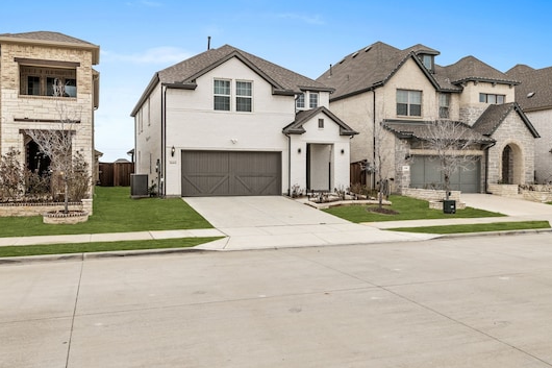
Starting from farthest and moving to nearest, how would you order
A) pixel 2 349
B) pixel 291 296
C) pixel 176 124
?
pixel 176 124, pixel 291 296, pixel 2 349

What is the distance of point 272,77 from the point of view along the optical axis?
28.1 metres

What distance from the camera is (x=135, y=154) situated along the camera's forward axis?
3862cm

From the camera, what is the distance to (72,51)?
21768 millimetres

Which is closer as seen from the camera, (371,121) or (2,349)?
(2,349)

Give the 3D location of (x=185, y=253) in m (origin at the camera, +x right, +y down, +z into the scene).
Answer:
(-2.29, 1.77, 11.96)

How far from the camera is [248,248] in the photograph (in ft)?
41.2

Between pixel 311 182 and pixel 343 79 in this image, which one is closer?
pixel 311 182

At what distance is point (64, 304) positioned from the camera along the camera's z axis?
705 centimetres

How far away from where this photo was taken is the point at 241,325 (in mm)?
6127

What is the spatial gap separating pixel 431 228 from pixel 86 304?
12.4 metres

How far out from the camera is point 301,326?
20.0 feet

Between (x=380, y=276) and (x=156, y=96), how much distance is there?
2125cm

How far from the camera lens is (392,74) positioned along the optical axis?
30070mm

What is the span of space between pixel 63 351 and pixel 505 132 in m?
31.5

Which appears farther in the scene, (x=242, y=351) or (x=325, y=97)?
(x=325, y=97)

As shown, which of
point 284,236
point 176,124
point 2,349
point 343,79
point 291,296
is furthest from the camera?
point 343,79

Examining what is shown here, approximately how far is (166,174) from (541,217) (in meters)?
17.6

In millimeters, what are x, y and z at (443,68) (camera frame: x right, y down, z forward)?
(12669, -8775, 35935)

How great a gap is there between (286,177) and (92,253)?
15662 mm

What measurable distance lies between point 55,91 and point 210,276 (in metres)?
16.2

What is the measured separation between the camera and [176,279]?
8.82 m

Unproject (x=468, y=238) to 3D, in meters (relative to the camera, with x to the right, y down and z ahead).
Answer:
(6.06, 1.70, 15.07)
